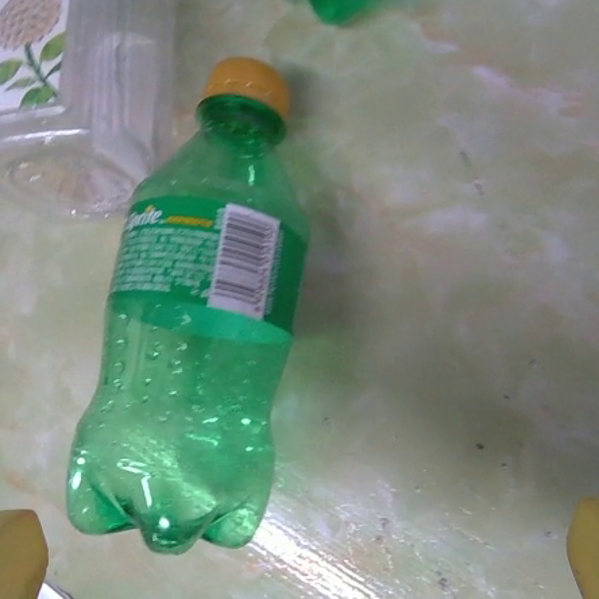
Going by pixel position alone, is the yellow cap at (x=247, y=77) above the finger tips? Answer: Yes.
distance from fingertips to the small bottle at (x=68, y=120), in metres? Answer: approx 0.140 metres
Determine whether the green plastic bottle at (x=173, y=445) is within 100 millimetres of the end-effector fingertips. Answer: yes
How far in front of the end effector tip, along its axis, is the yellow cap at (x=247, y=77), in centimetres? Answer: The yellow cap at (x=247, y=77): 12.8 centimetres.
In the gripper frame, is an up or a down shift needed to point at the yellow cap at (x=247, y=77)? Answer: Move up.
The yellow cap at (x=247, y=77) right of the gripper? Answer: no
